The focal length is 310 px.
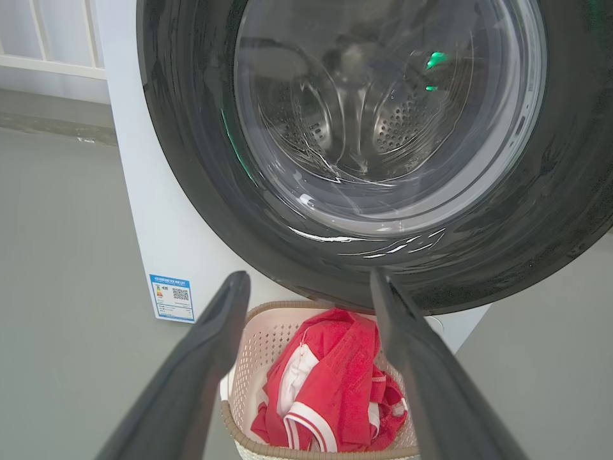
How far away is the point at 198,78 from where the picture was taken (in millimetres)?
313

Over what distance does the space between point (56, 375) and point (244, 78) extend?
52.5 centimetres

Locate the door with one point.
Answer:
[583,160]

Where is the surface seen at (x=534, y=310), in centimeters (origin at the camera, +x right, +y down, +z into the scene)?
(55.4, 19.8, 72.5)

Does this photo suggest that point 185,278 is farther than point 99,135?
No

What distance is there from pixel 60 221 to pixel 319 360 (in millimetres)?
688

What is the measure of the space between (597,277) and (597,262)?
9.6 centimetres

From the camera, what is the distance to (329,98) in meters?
0.35

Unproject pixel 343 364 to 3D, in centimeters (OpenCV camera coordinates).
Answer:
(4.8, 17.5, 40.6)

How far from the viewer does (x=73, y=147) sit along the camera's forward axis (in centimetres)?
94.9

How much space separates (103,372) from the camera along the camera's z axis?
0.50m

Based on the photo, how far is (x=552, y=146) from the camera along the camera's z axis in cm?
29.6

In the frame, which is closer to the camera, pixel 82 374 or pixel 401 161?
pixel 401 161

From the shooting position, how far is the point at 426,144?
1.207 ft

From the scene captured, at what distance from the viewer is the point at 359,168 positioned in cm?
39.8

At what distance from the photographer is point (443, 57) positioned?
31.1cm

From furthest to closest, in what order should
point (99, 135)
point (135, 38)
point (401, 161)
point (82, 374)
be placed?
1. point (99, 135)
2. point (82, 374)
3. point (401, 161)
4. point (135, 38)

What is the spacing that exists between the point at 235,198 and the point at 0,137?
104.9cm
